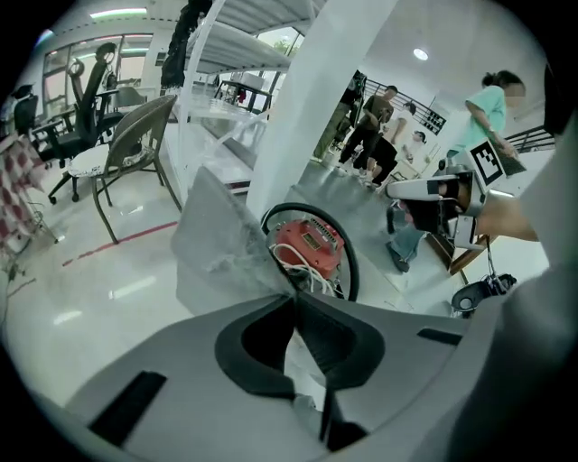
How much more distant from the viewpoint is pixel (301,244) than pixel (405,207) in inches? Answer in a sentence. Pixel (301,244) is 7.8 inches farther back.
How much more distant from the viewpoint is pixel (282,173) than pixel (281,240) in inches? Answer in a sentence. Pixel (282,173) is 14.9 inches farther back.
So how far away from us is pixel (166,211) in this picture in inches? Tell me briefly. 27.7 inches or so.
Depth to pixel (272,199), please. Use inches. Tell me briefly. 35.6 inches, roughly.
Between pixel (297,177) and pixel (281,240), how far is it in inches? Tell me briefly. Somewhere around 25.3 inches.
